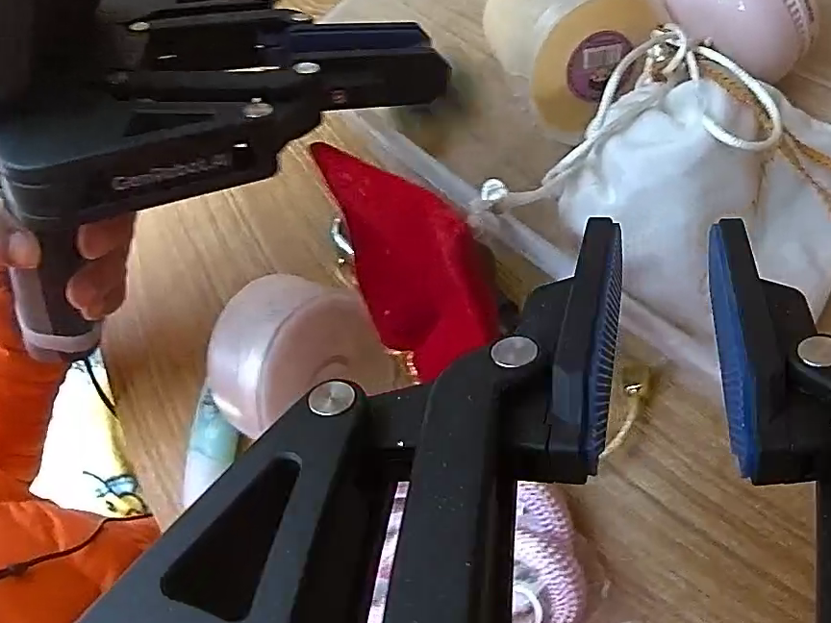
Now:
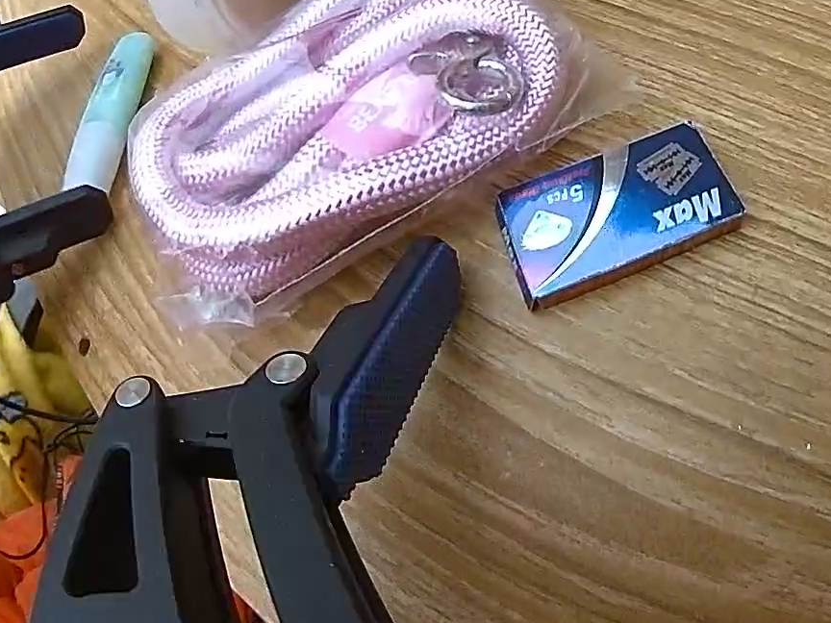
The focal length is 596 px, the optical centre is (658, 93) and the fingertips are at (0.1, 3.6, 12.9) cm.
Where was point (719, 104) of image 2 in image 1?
[717, 617]
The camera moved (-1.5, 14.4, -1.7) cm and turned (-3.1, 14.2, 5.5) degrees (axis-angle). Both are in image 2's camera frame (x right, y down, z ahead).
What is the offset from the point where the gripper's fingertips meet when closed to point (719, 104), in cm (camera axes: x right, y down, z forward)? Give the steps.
Match in image 1: (717, 617)
Lens distortion: too large to triangulate
Depth ≈ 14.9 cm
Right of the camera = (x - centre x) * depth / focal length = (719 - 658) * 14.9 / 596 = 1.5 cm
Down from the camera = (y - centre y) * depth / focal length = (104 - 93) * 14.9 / 596 = 0.3 cm
Offset = (right, down, depth) - fingertips = (1.5, 0.3, 14.9) - (0.1, 3.6, 12.9) = (1.4, -3.3, 2.0) cm
Between the fingers? no
